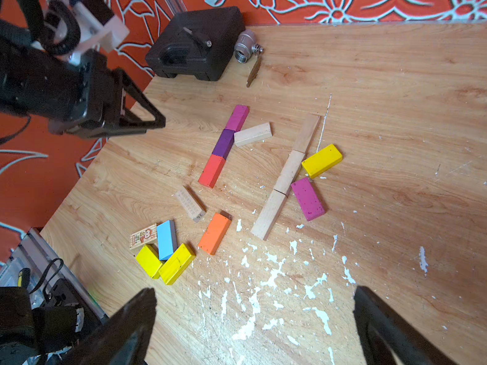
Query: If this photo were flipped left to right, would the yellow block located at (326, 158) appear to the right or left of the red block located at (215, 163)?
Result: Left.
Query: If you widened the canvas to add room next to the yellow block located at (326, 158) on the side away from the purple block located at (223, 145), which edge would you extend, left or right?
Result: Right.
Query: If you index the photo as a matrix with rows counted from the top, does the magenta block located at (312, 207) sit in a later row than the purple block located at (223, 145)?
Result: Yes.
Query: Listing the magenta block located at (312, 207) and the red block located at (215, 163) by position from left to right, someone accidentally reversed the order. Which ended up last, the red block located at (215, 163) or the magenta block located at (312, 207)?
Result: The red block.
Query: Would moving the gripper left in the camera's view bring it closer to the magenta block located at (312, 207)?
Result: No.
